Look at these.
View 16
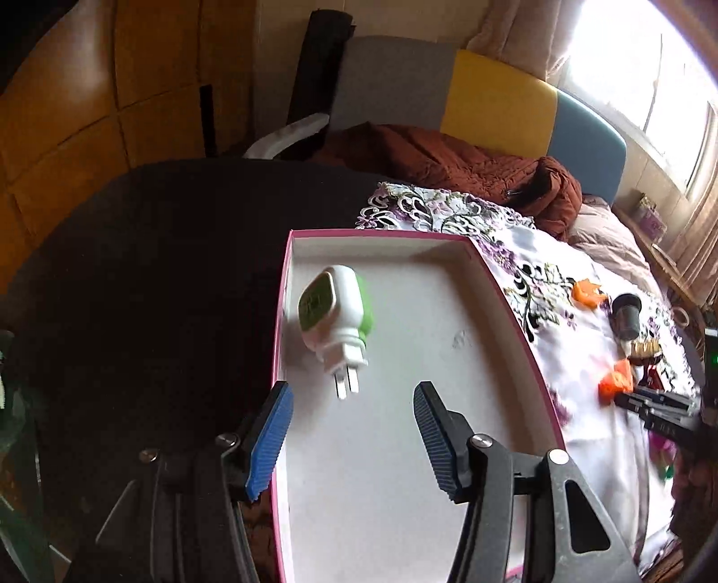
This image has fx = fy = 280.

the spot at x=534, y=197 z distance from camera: 532 mm
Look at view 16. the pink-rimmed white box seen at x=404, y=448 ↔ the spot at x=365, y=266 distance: 170 mm
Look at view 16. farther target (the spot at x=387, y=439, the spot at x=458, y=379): the spot at x=458, y=379
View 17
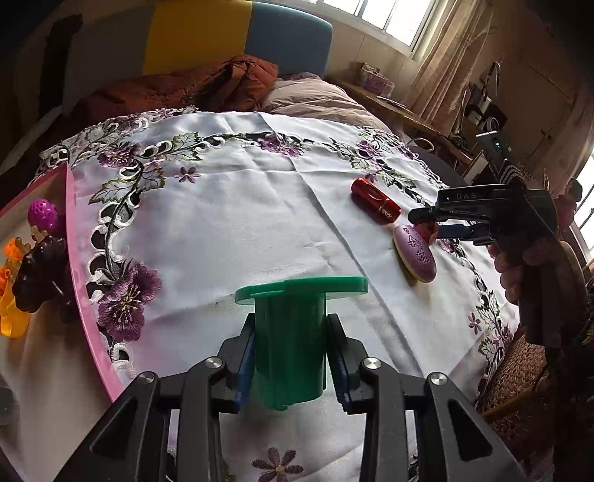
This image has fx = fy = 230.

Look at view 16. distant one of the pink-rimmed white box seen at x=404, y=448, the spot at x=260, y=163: the spot at x=260, y=163
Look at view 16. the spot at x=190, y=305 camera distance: 222 mm
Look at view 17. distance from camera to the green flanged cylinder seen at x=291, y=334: 91 mm
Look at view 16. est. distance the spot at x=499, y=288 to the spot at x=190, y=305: 281 mm
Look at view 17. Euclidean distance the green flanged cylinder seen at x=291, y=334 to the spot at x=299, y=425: 74 mm
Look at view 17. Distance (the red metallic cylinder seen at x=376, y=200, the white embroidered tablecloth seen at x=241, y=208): 162 mm
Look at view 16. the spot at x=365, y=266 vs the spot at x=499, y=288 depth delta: 42 mm
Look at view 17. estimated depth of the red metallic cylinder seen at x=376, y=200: 262 mm
